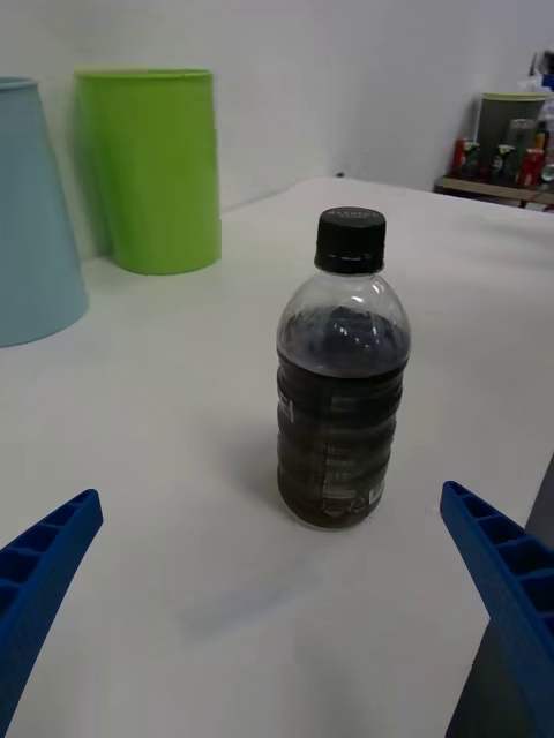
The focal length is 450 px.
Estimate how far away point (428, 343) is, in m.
0.451
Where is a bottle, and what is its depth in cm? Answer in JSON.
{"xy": [339, 382], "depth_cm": 21.3}
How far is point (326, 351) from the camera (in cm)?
21.0
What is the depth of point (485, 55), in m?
1.452
